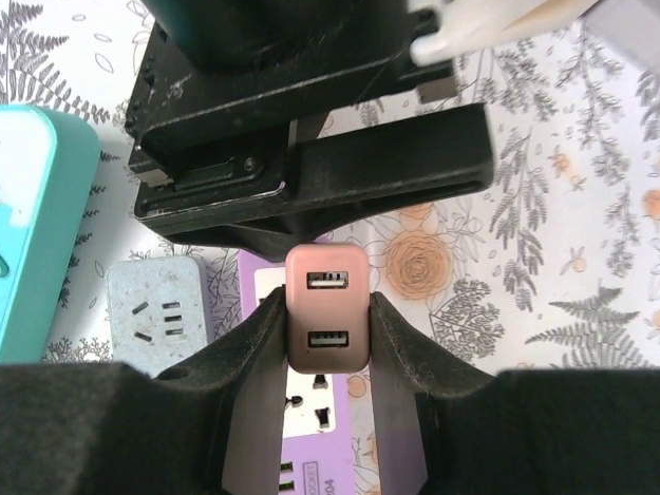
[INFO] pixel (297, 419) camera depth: 3.7 in.
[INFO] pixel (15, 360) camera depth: 7.6 in.
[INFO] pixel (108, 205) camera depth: 8.7 in.
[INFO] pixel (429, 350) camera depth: 3.5 in.
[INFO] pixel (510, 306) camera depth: 9.8 in.
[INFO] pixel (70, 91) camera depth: 8.6 in.
